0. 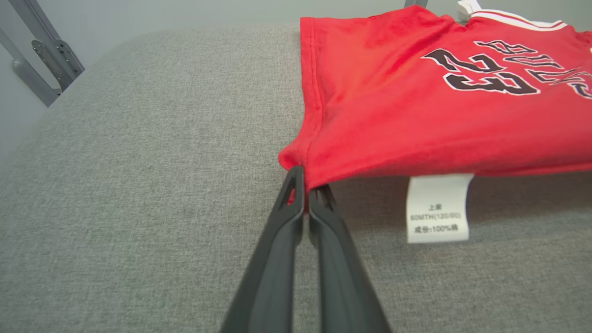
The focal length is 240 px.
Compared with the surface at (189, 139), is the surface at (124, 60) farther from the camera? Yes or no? yes
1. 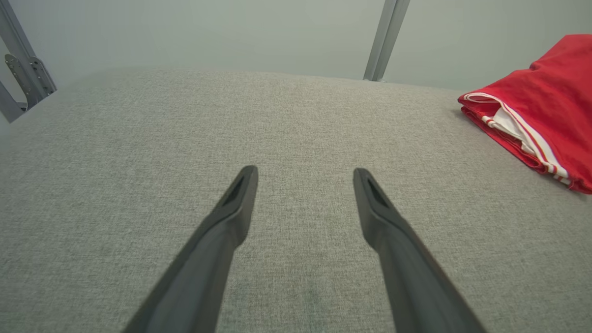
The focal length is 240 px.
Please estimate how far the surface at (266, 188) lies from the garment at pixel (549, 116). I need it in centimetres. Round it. 34 cm
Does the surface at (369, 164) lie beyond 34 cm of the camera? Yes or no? no
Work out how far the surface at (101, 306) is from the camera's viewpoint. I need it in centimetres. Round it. 14 cm
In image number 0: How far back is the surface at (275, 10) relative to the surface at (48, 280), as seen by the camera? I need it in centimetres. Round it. 47 cm
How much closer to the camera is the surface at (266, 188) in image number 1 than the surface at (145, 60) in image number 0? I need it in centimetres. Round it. 7 cm
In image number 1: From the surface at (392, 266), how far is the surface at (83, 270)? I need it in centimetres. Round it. 19 cm
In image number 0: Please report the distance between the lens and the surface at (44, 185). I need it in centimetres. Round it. 17 cm
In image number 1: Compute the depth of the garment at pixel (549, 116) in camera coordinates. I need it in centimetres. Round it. 27 cm
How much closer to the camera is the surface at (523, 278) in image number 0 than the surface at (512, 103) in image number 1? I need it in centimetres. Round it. 17 cm
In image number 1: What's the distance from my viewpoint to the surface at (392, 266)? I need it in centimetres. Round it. 7 cm
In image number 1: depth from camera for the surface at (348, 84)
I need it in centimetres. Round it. 40 cm
